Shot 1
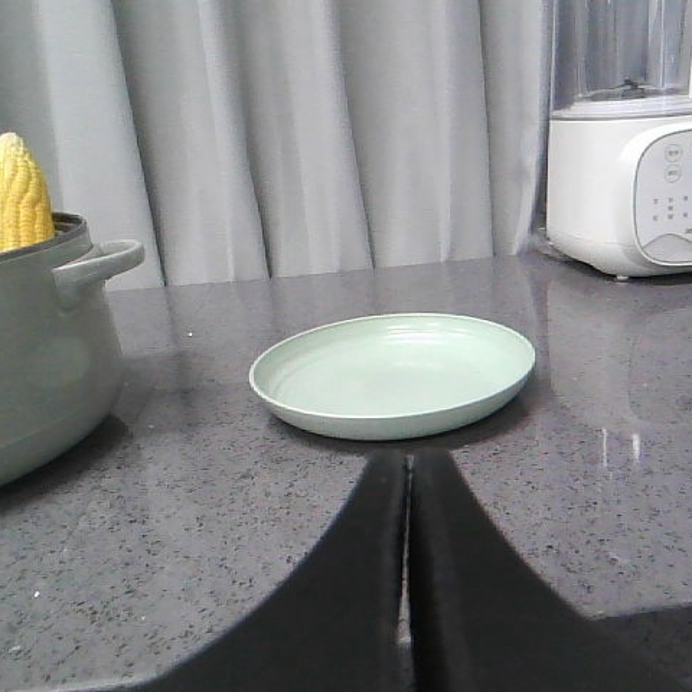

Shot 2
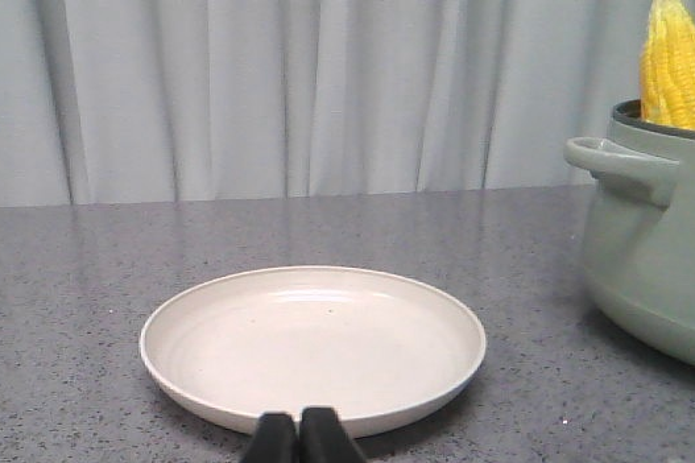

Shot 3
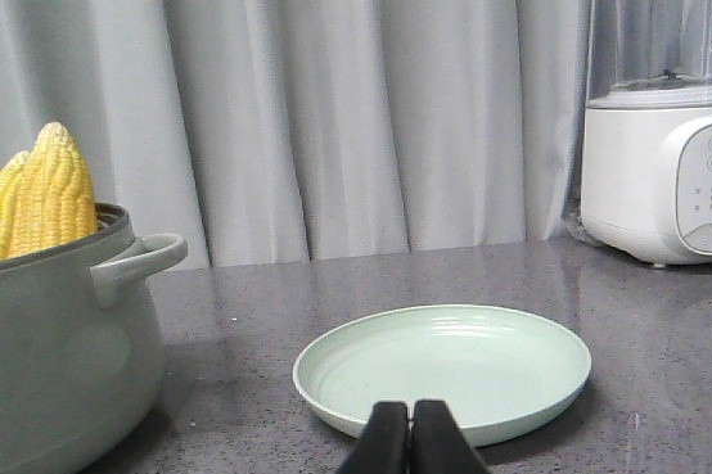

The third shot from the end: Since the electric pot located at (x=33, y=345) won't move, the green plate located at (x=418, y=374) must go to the left in the image to meet it.
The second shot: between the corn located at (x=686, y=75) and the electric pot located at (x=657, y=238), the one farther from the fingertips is the corn.
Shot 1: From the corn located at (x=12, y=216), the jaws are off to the right as seen in the photo.
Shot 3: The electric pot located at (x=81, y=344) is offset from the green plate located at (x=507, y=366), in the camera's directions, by 9.6 in to the left, 1.1 in up and 4.7 in back.
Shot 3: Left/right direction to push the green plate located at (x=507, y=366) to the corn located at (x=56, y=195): left.
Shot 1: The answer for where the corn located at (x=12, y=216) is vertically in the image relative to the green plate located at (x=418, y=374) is up.
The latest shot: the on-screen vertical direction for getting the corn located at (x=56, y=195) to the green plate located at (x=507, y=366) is down
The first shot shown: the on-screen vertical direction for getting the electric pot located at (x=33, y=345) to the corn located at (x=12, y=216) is up
